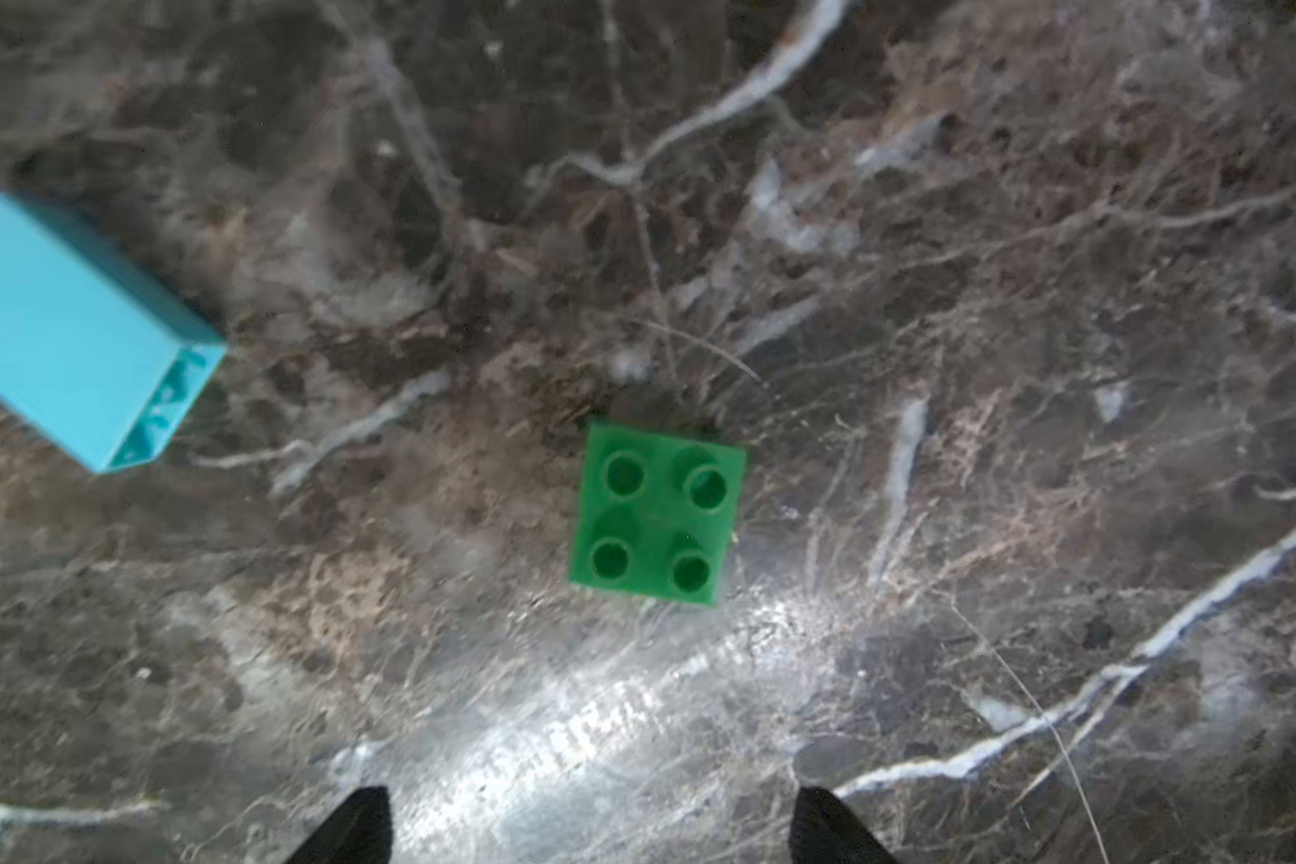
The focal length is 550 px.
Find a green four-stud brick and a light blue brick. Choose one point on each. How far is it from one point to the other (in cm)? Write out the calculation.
Green four-stud brick: at (657, 515), depth ≈ 11.0 cm
Light blue brick: at (70, 331), depth ≈ 10.3 cm
Offset in the image plane ≈ 11.7 cm
Depth offset = 11.0 − 10.3 = 0.7 cm
Total distance = √(offset in the image plane² + depth offset²) = √(11.7² + 0.7²) = 11.7 cm
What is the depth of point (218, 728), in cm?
14.1
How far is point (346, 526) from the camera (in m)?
0.130
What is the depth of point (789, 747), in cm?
14.7
